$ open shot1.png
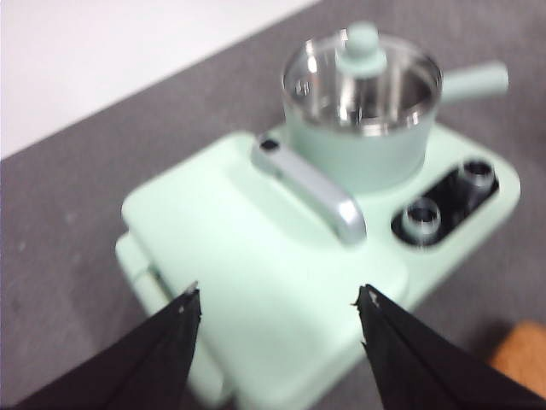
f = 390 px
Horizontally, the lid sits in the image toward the right.
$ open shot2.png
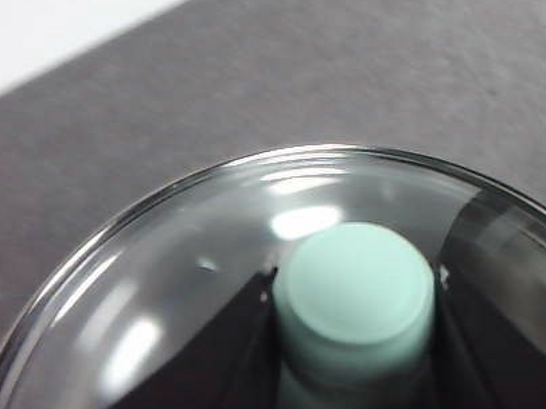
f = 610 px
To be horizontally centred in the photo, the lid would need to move right.
